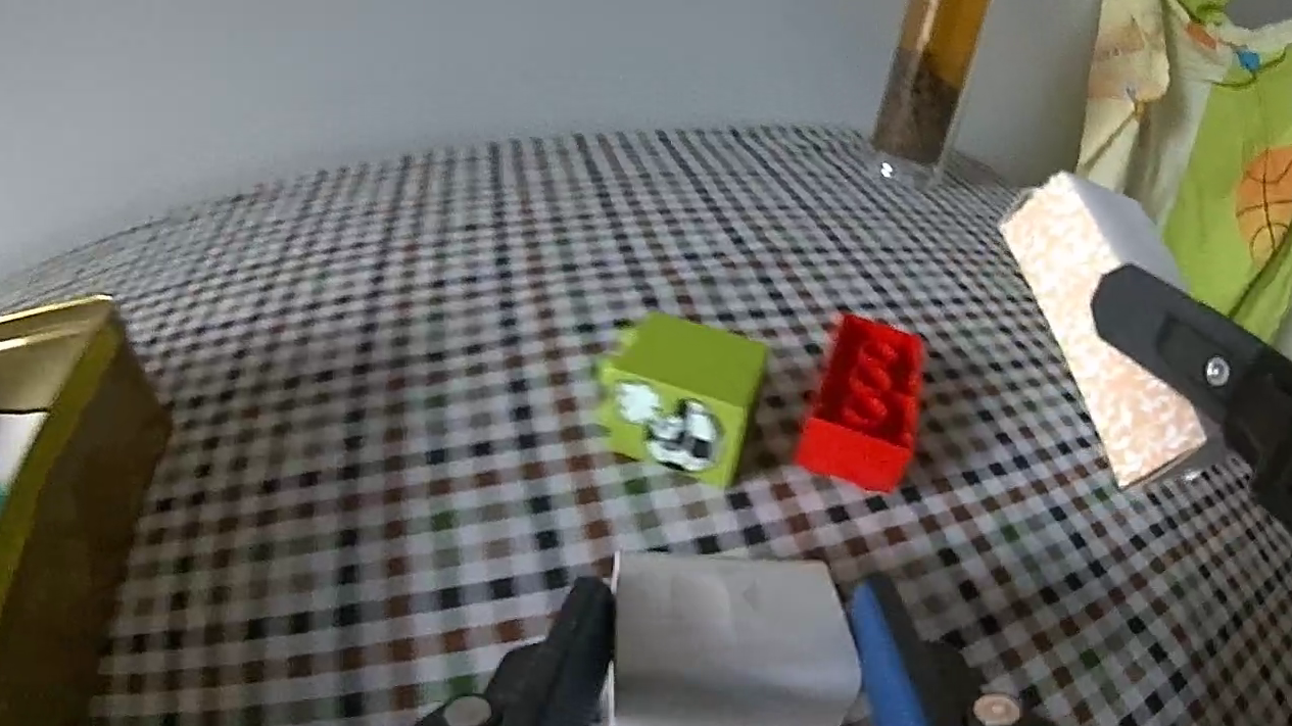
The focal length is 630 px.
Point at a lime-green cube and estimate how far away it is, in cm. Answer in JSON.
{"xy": [684, 401], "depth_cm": 16.4}
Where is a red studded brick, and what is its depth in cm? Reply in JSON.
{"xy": [865, 401], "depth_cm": 18.9}
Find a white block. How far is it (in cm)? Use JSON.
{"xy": [730, 672], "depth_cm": 10.7}
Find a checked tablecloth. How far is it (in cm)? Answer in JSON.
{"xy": [393, 309], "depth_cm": 21.6}
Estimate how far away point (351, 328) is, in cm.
20.4
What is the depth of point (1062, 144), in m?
0.55
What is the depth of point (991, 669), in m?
0.15
